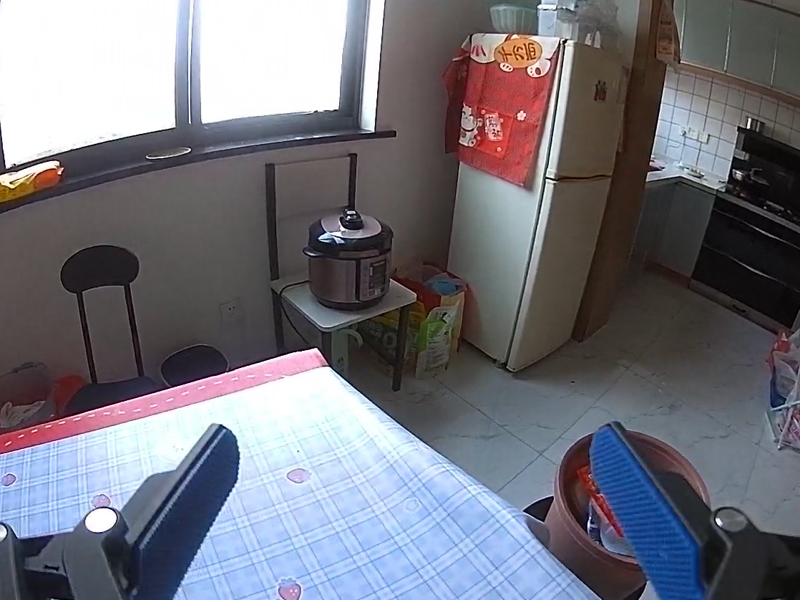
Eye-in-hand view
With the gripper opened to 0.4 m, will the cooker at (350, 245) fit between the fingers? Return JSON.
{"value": true}

